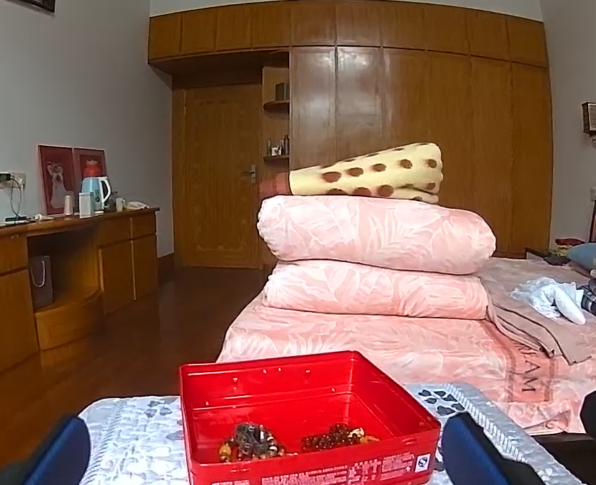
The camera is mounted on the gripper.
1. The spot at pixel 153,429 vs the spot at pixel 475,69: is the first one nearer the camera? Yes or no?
yes
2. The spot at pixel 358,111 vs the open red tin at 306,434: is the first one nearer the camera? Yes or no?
no
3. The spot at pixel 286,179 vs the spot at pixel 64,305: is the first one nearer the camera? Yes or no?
yes
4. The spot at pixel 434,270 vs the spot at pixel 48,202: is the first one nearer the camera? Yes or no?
yes
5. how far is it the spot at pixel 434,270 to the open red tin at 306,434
2.5 ft
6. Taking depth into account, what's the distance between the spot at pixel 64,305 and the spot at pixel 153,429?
5.6 ft
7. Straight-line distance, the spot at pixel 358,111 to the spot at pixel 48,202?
8.2 ft
